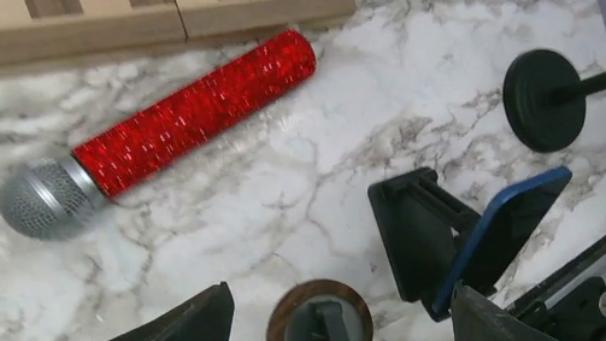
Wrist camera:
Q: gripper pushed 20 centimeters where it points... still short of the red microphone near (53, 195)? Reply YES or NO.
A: NO
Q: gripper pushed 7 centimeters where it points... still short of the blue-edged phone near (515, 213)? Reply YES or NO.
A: YES
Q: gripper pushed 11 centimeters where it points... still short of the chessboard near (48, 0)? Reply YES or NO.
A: YES
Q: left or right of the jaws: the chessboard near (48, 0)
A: left
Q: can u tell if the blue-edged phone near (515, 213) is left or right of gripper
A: right
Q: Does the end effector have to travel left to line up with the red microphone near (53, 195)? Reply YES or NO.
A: YES
